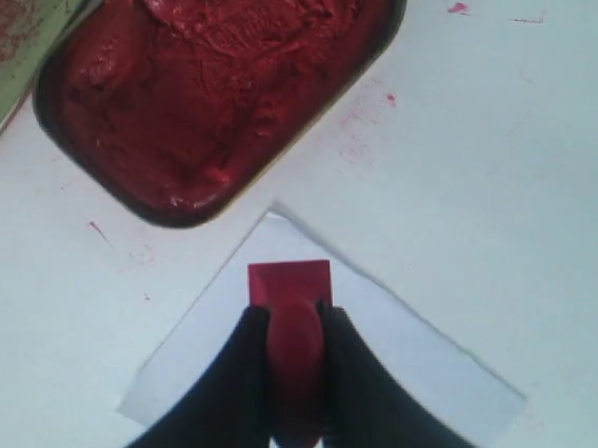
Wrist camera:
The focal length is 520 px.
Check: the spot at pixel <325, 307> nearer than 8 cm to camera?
No

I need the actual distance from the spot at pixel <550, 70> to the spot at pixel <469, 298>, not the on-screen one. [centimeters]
Roughly 10.0 cm

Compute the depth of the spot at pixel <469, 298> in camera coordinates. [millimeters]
Roughly 226 mm

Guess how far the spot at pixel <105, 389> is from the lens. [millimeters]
Roughly 222 mm

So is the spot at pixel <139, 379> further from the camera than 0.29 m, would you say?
No

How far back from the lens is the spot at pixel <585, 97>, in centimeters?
Roughly 21.8 cm

